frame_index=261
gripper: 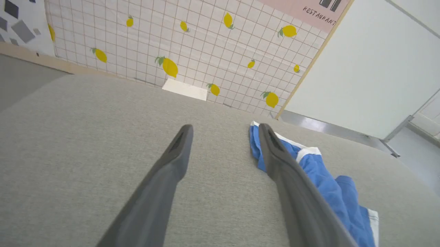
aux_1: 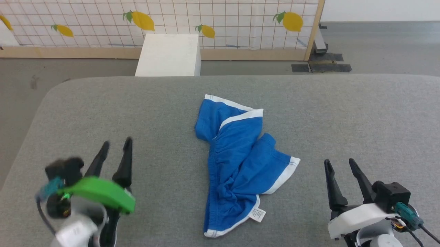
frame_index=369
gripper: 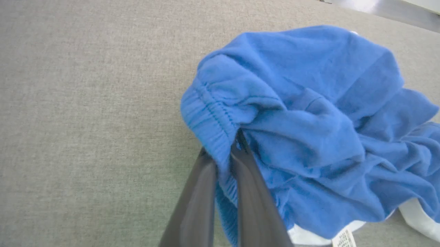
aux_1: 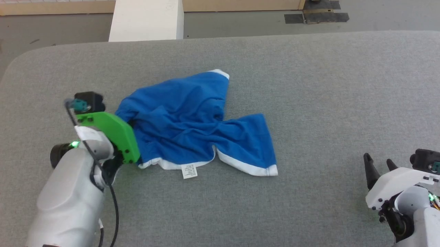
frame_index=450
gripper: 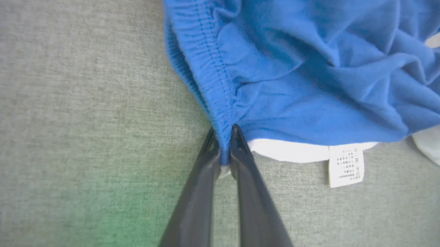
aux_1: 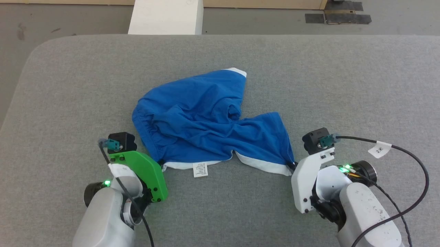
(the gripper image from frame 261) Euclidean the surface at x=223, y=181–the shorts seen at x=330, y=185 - 0.163 m.
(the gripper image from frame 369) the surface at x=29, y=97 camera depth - 0.140 m.
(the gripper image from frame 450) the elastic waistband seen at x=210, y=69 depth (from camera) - 0.090 m.
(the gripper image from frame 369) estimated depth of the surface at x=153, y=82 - 0.157 m.
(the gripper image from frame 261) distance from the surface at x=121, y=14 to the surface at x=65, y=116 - 0.659 m.
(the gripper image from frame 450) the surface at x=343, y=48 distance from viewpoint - 0.103 m.
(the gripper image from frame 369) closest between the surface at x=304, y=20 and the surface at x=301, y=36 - The surface at x=301, y=36.
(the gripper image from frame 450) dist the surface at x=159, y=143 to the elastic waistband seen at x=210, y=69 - 0.048 m.
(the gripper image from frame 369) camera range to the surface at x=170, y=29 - 0.180 m.
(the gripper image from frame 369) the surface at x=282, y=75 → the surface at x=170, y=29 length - 0.129 m.
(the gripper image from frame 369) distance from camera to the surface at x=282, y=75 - 0.127 m.
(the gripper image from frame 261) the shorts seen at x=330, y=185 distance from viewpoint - 0.252 m.
